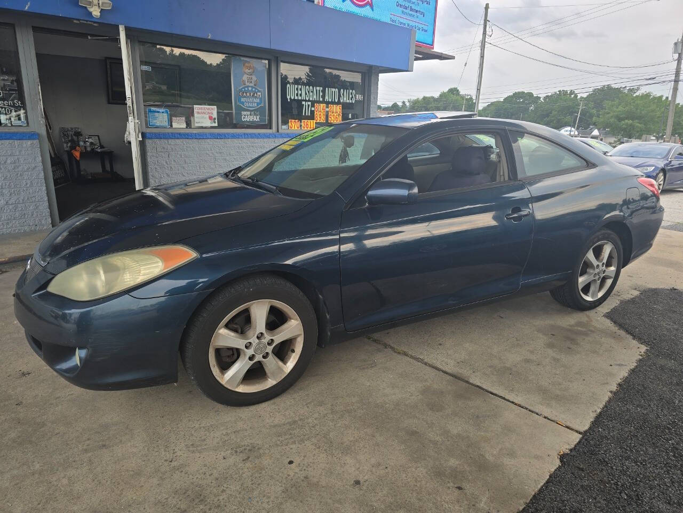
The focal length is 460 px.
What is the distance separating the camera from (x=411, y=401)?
8.57 feet

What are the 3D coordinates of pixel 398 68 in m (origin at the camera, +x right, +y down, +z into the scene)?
(1.12, -3.69, 9.04)

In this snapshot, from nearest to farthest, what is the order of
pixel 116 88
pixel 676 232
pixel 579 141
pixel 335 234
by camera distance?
1. pixel 335 234
2. pixel 579 141
3. pixel 676 232
4. pixel 116 88

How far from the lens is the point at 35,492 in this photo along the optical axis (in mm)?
1920

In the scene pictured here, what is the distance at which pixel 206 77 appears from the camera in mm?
7160

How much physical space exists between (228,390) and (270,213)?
96 centimetres

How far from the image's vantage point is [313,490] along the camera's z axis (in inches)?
77.7

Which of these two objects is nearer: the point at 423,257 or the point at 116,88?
the point at 423,257

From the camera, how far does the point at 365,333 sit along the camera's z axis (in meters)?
2.79

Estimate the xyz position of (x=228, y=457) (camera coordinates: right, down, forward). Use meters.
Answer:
(-0.53, 0.93, 2.14)

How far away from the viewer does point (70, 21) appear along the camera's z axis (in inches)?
222

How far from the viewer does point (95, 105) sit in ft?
35.1

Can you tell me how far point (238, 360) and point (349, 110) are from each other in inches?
301

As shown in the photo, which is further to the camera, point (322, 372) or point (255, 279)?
point (322, 372)

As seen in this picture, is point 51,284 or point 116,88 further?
point 116,88

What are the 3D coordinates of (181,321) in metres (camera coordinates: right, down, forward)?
(-0.76, 0.31, 2.19)

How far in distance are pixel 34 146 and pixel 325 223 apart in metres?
4.94

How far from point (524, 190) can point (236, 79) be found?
5.71m

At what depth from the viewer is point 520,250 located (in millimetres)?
3207

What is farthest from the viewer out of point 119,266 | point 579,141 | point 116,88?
point 116,88

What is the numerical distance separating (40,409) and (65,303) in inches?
30.8

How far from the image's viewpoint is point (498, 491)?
199cm

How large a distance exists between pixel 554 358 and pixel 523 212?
1013 mm
